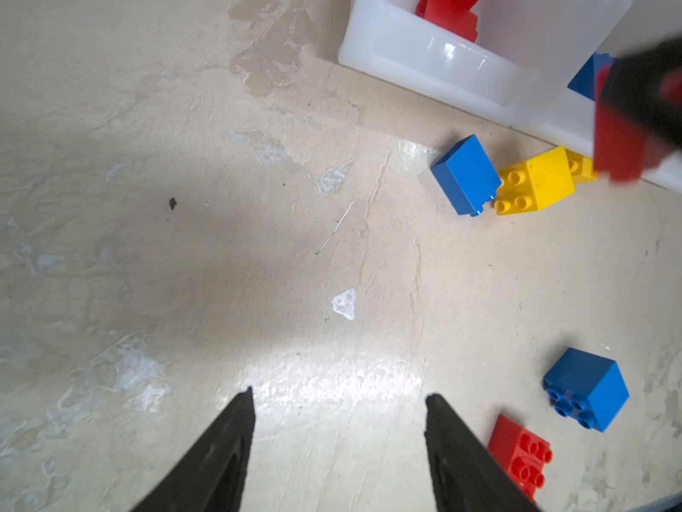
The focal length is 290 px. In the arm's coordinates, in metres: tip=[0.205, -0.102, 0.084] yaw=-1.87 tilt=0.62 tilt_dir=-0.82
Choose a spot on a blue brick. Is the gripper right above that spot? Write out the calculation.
Blue brick: at (583, 382)
Spot straight below the gripper: (295, 351)
Gap right in the picture: about 0.210 m
Gap up in the picture: about -0.035 m
Picture right, in the arm's axes = (cos(yaw), sin(yaw)) = (cos(-1.87), sin(-1.87)) = (-0.295, -0.956)
Picture up, in the arm's axes = (-sin(yaw), cos(yaw)) = (0.956, -0.295)
Move = gap right * picture right + gap up * picture up = 0.210 * (-0.295, -0.956) + (-0.035) * (0.956, -0.295) = (-0.095, -0.190) m
New position = tip + move = (0.205, -0.102) + (-0.095, -0.190) = (0.110, -0.292) m
Length of the move = sqrt((-0.095)^2 + (-0.190)^2) = 0.212 m
Lined up (within 0.02 m)? 0.212 >= 0.02, so no
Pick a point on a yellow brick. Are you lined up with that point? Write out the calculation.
Yellow brick: at (538, 182)
Spot straight below the gripper: (295, 351)
Gap right in the picture: about 0.151 m
Gap up in the picture: about 0.097 m
Picture right, in the arm's axes = (cos(yaw), sin(yaw)) = (cos(-1.87), sin(-1.87)) = (-0.295, -0.956)
Picture up, in the arm's axes = (-sin(yaw), cos(yaw)) = (0.956, -0.295)
Move = gap right * picture right + gap up * picture up = 0.151 * (-0.295, -0.956) + 0.097 * (0.956, -0.295) = (0.048, -0.173) m
New position = tip + move = (0.205, -0.102) + (0.048, -0.173) = (0.253, -0.275) m
Length of the move = sqrt(0.048^2 + (-0.173)^2) = 0.180 m
Lined up (within 0.02 m)? 0.180 >= 0.02, so no
